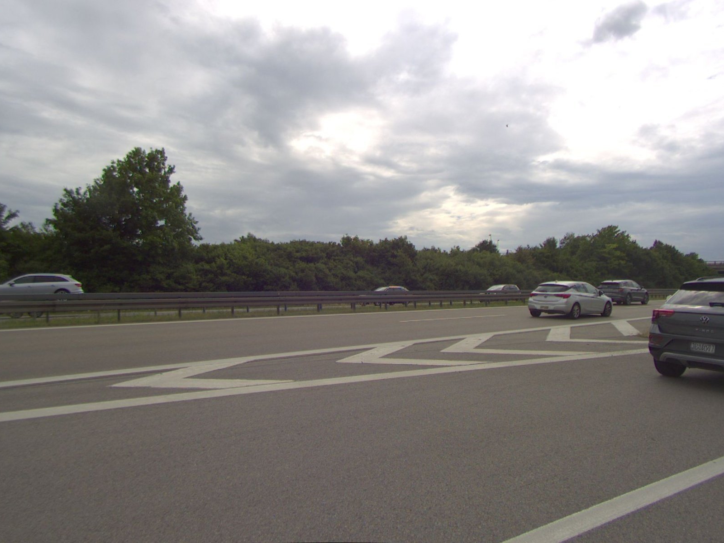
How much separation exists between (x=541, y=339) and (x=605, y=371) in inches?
127

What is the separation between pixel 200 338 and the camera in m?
9.83

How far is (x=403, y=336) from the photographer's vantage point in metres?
10.6

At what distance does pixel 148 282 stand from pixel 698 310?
1303 inches

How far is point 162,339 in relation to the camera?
970 centimetres

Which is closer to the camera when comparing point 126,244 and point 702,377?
point 702,377

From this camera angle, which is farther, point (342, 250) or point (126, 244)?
point (342, 250)

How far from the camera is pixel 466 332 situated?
11573 millimetres

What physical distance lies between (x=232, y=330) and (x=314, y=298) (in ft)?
25.8

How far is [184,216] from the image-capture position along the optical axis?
37.4 metres

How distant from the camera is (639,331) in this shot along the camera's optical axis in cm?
637

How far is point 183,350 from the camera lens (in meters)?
8.21

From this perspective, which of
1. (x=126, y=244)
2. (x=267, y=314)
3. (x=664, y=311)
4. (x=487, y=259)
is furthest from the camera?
(x=487, y=259)

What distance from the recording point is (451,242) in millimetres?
69952

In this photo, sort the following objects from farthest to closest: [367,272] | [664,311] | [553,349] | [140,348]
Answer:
1. [367,272]
2. [553,349]
3. [140,348]
4. [664,311]

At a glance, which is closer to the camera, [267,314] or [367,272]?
[267,314]

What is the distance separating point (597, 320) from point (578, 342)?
5949mm

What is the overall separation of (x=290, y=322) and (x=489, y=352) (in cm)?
675

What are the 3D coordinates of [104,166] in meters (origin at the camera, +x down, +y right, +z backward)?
(-8.07, -20.55, -34.53)

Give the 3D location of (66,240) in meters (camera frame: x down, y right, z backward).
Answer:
(-2.08, -20.84, -30.32)

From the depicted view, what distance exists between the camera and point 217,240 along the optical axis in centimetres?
3983

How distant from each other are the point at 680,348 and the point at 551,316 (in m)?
11.0

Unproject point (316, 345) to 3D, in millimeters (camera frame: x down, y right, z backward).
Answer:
(1430, -912, -8905)
